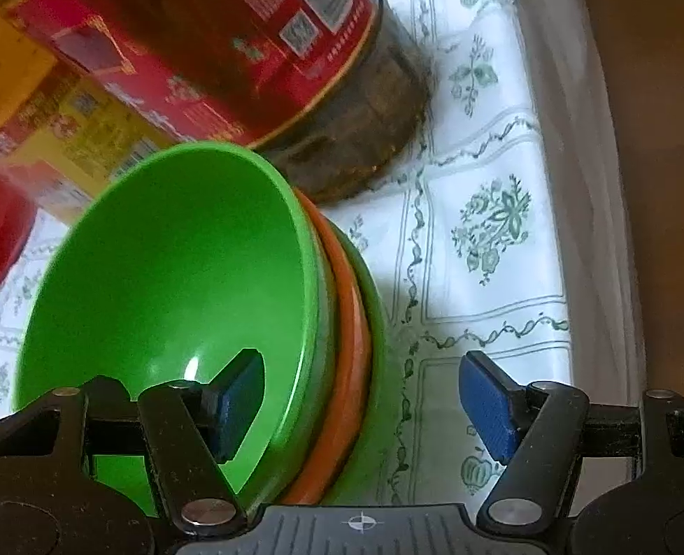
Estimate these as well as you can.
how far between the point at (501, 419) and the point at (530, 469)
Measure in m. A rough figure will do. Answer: 0.03 metres.
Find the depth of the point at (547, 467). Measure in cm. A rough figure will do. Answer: 7 centimetres.
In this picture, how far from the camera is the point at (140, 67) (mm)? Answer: 208 millimetres.
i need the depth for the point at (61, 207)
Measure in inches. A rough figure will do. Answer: 14 inches.
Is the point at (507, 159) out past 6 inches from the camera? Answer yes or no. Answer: Yes.
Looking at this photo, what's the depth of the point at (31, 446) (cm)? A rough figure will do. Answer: 8 centimetres.
